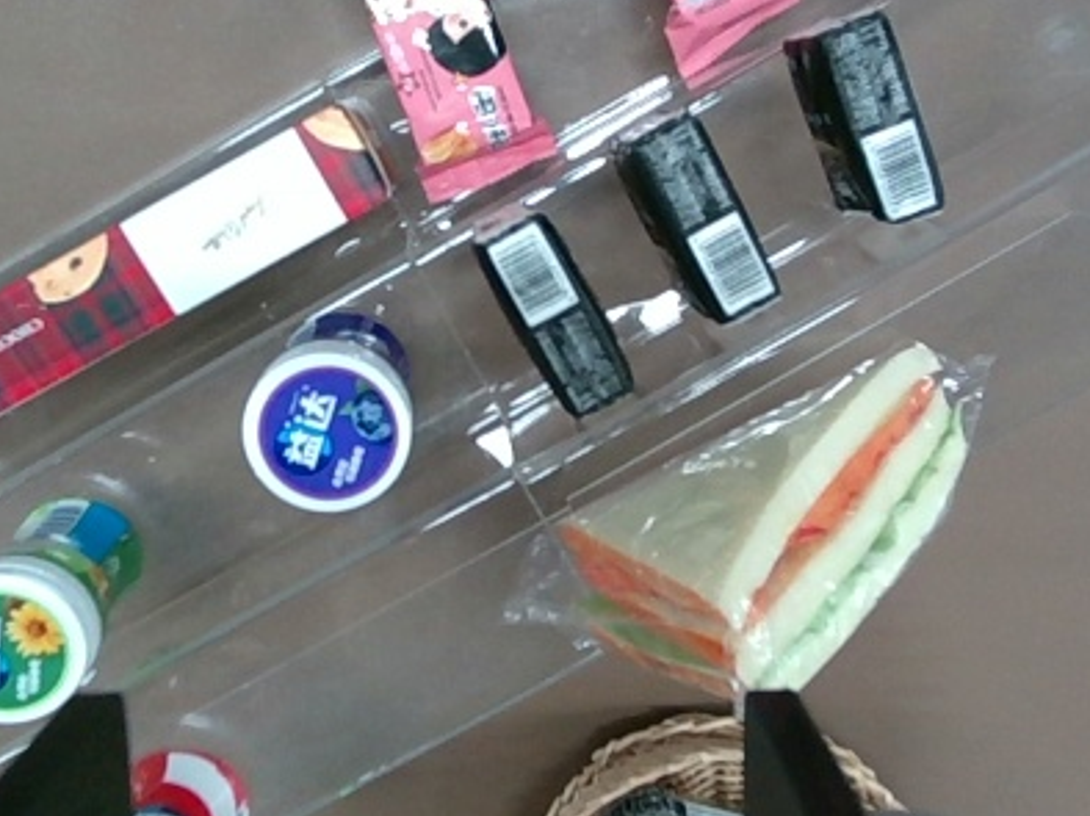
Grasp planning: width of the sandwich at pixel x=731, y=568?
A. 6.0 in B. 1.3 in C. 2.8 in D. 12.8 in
C.

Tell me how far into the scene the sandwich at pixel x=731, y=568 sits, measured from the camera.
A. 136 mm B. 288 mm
B.

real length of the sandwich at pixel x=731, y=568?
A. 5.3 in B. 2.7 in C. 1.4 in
A.

